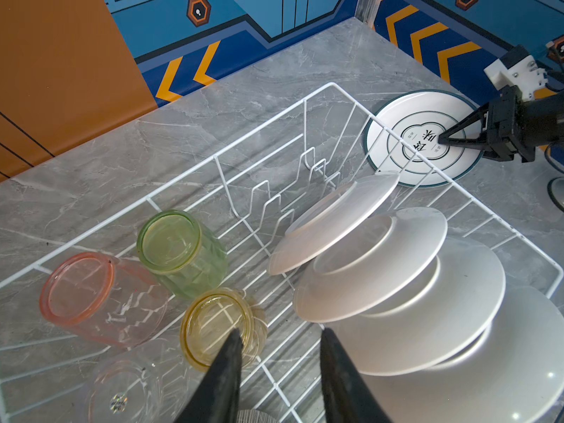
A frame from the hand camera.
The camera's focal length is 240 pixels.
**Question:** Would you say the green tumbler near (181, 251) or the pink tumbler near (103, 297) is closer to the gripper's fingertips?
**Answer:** The green tumbler.

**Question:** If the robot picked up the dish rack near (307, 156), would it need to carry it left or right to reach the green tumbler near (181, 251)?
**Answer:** Left.

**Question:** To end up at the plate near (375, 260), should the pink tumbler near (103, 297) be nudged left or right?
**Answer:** Right.

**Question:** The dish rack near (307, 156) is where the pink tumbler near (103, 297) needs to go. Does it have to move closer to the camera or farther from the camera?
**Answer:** Farther.

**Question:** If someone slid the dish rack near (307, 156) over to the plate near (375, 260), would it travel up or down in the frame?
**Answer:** Down.

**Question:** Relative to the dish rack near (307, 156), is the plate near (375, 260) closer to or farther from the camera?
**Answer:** Closer.

